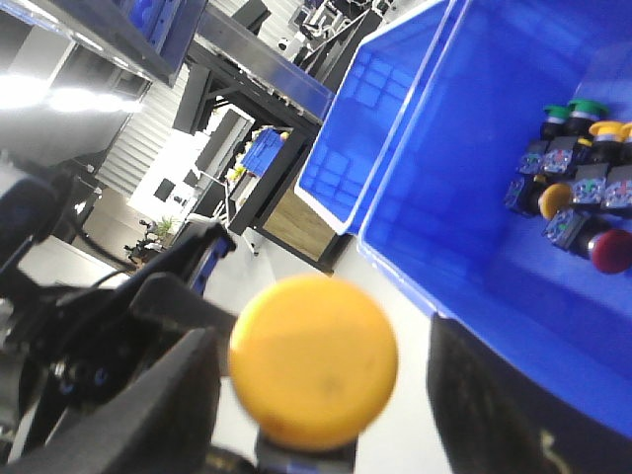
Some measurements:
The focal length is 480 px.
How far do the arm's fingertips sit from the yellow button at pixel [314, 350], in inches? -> 0.5
